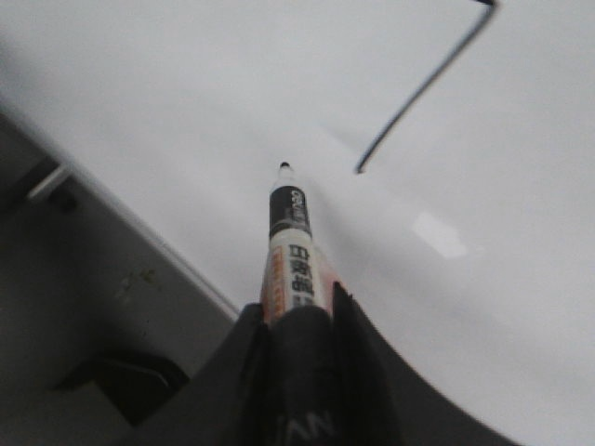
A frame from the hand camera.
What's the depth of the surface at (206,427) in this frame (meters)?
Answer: 0.065 meters
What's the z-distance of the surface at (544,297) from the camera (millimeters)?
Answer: 210 millimeters
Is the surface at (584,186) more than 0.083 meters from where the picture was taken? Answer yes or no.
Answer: Yes
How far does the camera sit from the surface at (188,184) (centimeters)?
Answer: 34.5 centimeters
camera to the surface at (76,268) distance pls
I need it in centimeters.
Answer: 115.1 centimeters
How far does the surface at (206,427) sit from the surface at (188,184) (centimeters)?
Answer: 29.4 centimeters
